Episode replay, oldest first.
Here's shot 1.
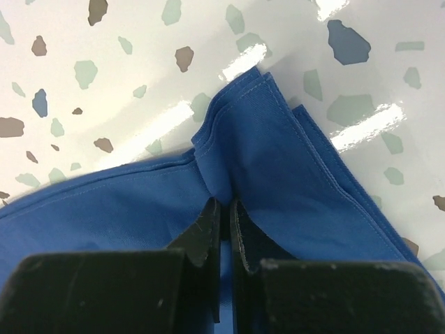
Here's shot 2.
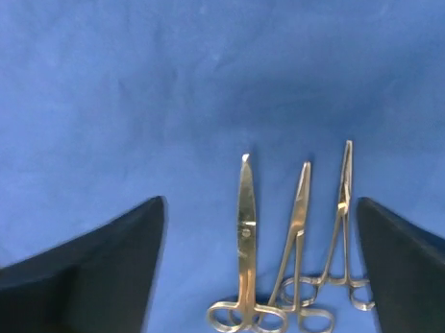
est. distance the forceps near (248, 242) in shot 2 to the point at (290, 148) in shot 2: 2.5 inches.
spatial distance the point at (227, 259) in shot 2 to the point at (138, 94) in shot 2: 4.3 inches.
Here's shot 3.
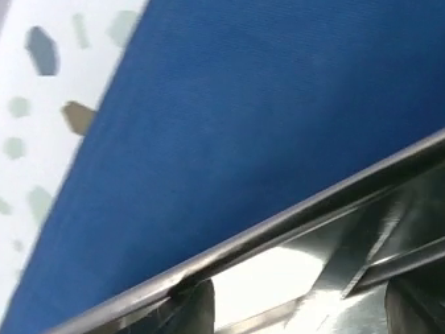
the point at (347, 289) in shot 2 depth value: 9.0 inches.
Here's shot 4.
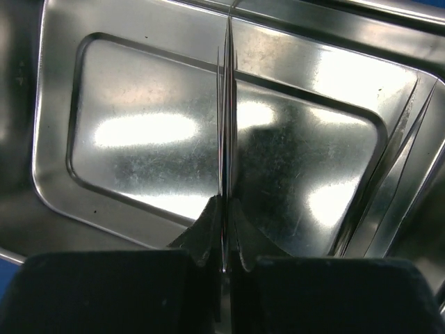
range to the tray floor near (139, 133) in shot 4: 6.3 inches.
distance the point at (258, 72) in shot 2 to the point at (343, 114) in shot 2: 1.7 inches.
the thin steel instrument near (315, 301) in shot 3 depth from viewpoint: 5.9 inches.
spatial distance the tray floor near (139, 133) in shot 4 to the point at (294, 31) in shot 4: 3.9 inches.
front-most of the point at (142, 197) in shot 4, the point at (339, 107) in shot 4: The point at (339, 107) in shot 4.
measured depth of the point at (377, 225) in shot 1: 5.3 inches.
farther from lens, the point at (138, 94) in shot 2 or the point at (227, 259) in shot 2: The point at (227, 259) in shot 2.
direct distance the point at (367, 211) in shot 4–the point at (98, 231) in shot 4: 6.5 inches.
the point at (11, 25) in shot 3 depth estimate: 7.6 inches.
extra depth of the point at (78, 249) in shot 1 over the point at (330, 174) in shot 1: 2.3 inches.
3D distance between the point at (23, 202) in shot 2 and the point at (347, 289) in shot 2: 7.8 inches.
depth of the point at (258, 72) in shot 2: 6.7 inches.
